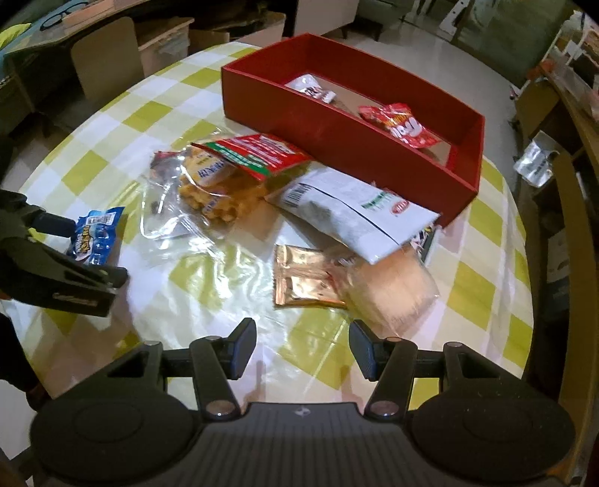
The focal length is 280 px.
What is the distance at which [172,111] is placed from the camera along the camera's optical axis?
0.299m

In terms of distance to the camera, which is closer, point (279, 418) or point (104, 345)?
point (279, 418)

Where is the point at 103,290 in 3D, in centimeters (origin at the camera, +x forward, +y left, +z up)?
(14.1, 12.3, -1.8)

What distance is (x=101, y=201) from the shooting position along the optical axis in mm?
236

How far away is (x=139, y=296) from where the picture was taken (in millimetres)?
206

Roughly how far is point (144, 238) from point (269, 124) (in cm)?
17.4

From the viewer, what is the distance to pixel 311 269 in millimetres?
222

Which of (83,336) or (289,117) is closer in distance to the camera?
(83,336)

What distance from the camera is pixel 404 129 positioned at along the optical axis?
0.305 meters

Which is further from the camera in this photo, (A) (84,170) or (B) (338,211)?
(A) (84,170)

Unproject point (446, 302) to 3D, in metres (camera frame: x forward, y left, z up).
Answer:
(0.232, -0.134, -0.039)

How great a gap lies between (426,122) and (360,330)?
35.4 cm

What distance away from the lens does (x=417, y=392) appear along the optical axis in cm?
19.5

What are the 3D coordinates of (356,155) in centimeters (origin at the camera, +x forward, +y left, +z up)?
(25.0, -5.2, 10.0)

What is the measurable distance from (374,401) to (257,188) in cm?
20.7

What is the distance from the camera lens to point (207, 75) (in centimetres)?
34.2

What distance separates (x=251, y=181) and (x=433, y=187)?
163 millimetres

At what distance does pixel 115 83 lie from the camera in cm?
31.0

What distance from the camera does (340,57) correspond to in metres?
0.326

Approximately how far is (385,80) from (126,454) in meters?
0.436

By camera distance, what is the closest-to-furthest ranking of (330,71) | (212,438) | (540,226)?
(212,438)
(330,71)
(540,226)

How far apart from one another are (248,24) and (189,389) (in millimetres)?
840

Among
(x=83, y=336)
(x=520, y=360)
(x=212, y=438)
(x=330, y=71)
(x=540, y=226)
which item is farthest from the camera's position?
(x=540, y=226)
